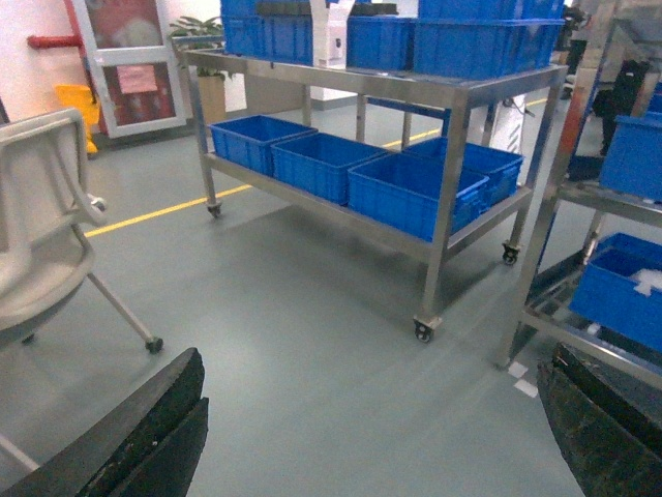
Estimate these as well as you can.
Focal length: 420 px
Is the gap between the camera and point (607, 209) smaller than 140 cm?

Yes.

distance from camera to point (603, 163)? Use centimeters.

107.0 cm.

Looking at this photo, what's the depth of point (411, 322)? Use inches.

65.3 in.

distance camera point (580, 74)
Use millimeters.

940 mm.

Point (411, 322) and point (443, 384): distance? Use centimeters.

32.2 cm.

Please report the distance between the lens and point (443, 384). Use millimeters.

1390 mm.

